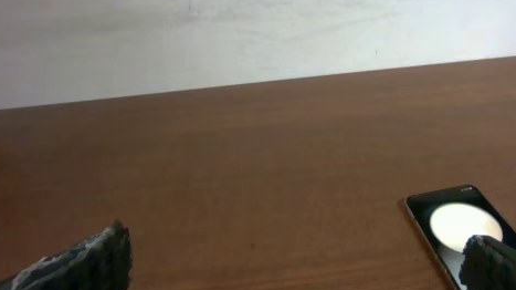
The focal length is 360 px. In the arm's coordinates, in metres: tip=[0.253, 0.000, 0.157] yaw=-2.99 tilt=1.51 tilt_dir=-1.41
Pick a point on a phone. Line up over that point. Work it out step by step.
Phone: at (452, 211)
Going straight down, the gripper lands: below the picture
Error right in the picture ~ 0.116 m
Error up in the picture ~ 0.175 m
Picture right, in the arm's axes = (cos(yaw), sin(yaw)) = (cos(-2.99), sin(-2.99)) = (-0.989, -0.151)
Picture up, in the arm's axes = (-sin(yaw), cos(yaw)) = (0.151, -0.989)
Move = error right * picture right + error up * picture up = 0.116 * (-0.989, -0.151) + 0.175 * (0.151, -0.989) = (-0.088, -0.191) m
Target = tip + move = (0.253, 0.000) + (-0.088, -0.191) = (0.165, -0.191) m
Length of the move = sqrt((-0.088)**2 + (-0.191)**2) = 0.210 m
Already lined up (within 0.02 m)? 0.210 >= 0.02, so no
